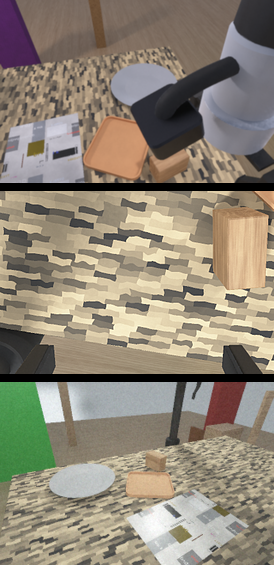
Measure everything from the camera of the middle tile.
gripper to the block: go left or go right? right
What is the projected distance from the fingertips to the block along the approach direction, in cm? 22.3 cm
